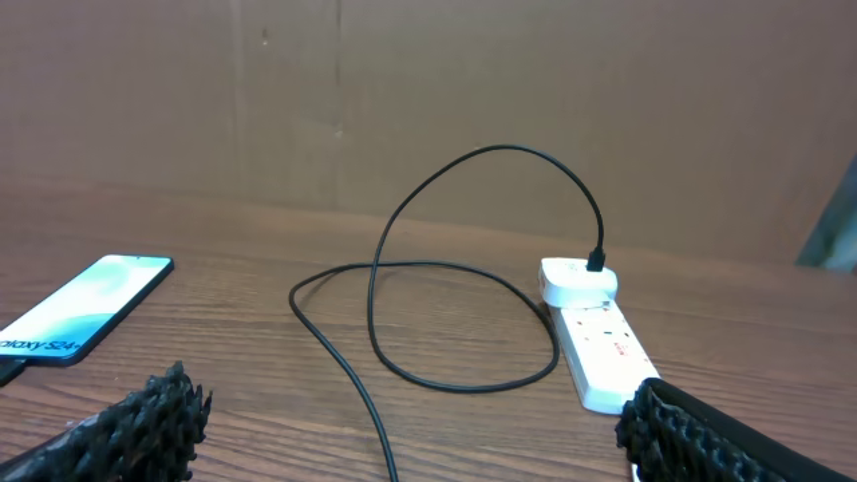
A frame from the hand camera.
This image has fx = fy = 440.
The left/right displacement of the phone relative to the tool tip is 302 millimeters to the left.
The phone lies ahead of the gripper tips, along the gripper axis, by 212 millimeters.
